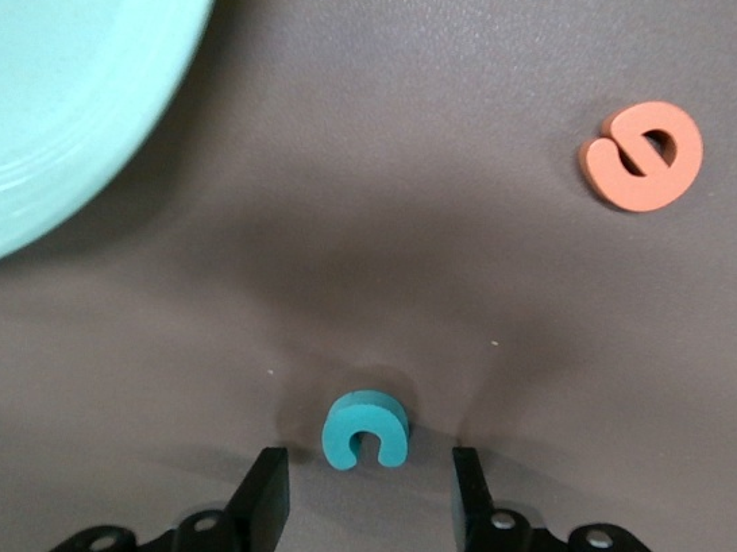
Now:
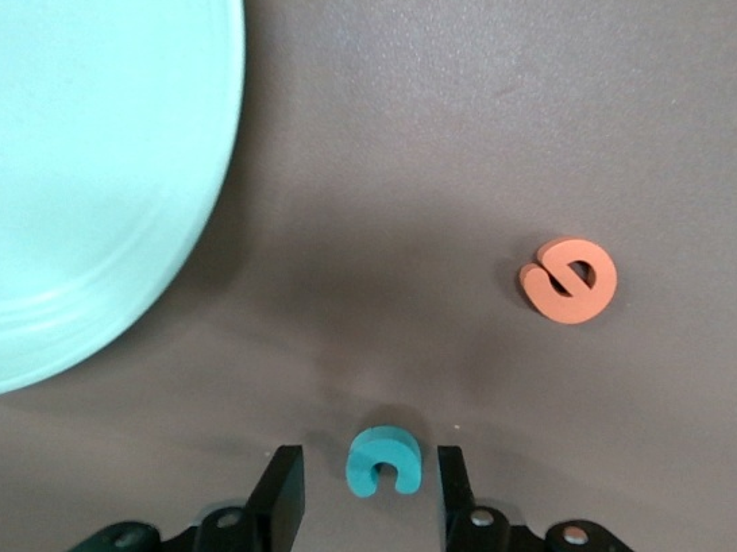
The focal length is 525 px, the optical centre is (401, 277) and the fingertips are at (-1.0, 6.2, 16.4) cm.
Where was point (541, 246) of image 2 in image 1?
[609, 114]
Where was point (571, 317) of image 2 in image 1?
[644, 204]
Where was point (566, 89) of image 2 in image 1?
out of view
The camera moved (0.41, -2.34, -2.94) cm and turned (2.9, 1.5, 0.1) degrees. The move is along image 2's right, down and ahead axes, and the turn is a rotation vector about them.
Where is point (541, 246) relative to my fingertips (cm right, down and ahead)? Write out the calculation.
Same point in image 1: (609, 114)
Lens distortion: small
Corrected for the turn = (609, 114) rotated by (-2.9, -1.5, -0.1) degrees = (590, 144)
Parallax in y = 144 - 246 = -102 px
Pixels from centre = 144 - 277 = -133 px
Depth = (focal length * move down - pixels from centre * move ahead) / parallax = (525 * (-2.34) - (-133) * (-2.94)) / (-102) = (-1228.5 - 391.02) / (-102) = -1619.52 / (-102) = 15.9 cm
Right of the camera = (x - centre x) * depth / focal length = (541 - 401) * 15.9 / 525 = 4.2 cm
Down from the camera = (y - centre y) * depth / focal length = (246 - 277) * 15.9 / 525 = -0.9 cm
Offset = (right, down, depth) - fingertips = (4.2, -0.9, 15.9) - (-1.0, 6.2, 16.4) = (5.2, -7.1, -0.5) cm
Would closing now pinch that exact spot? no
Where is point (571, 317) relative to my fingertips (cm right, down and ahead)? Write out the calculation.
Same point in image 1: (644, 204)
Lens distortion: small
Corrected for the turn = (644, 204) rotated by (-2.9, -1.5, -0.1) degrees = (626, 231)
Parallax in y = 231 - 317 = -86 px
Pixels from centre = 231 - 277 = -46 px
Depth = (focal length * move down - pixels from centre * move ahead) / parallax = (525 * (-2.34) - (-46) * (-2.94)) / (-86) = (-1228.5 - 135.24) / (-86) = -1363.74 / (-86) = 15.9 cm
Right of the camera = (x - centre x) * depth / focal length = (571 - 401) * 15.9 / 525 = 5.1 cm
Down from the camera = (y - centre y) * depth / focal length = (317 - 277) * 15.9 / 525 = 1.2 cm
Offset = (right, down, depth) - fingertips = (5.1, 1.2, 15.9) - (-1.0, 6.2, 16.4) = (6.1, -5.0, -0.5) cm
Would closing now pinch that exact spot? no
